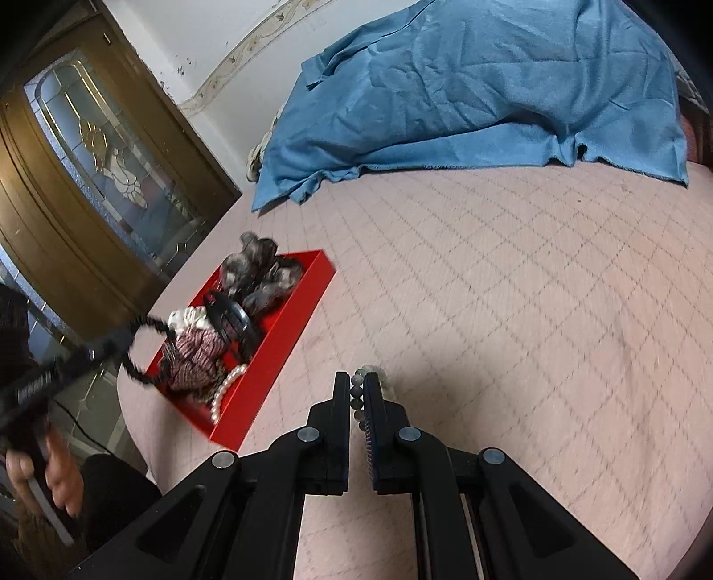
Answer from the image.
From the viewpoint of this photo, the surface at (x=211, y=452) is 22.4 cm away.
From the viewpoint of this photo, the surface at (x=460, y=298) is 22.4 cm away.
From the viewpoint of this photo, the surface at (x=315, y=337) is 27.2 cm away.
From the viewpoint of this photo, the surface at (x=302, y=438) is 7.6 cm away.
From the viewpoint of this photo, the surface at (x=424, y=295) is 24.6 cm away.
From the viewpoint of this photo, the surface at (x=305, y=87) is 62.0 cm away.
